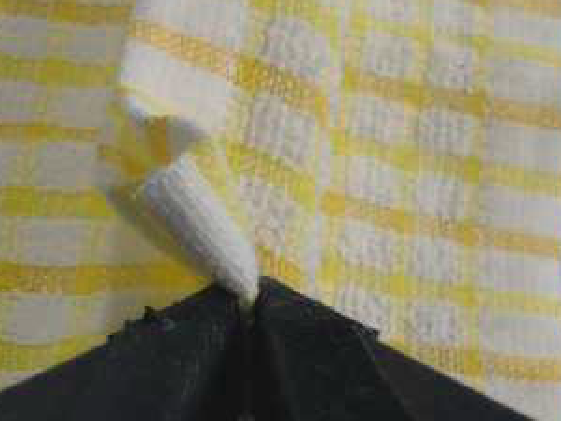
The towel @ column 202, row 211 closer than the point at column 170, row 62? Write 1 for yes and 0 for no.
1

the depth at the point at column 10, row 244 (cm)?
The point at column 10, row 244 sits about 19.3 cm away.

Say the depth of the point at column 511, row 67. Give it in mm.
Estimated at 232 mm.

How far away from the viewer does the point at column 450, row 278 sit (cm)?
Looks like 20.9 cm.

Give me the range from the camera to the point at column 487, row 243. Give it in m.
0.214 m.

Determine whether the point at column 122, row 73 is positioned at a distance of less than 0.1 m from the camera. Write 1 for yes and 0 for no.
0

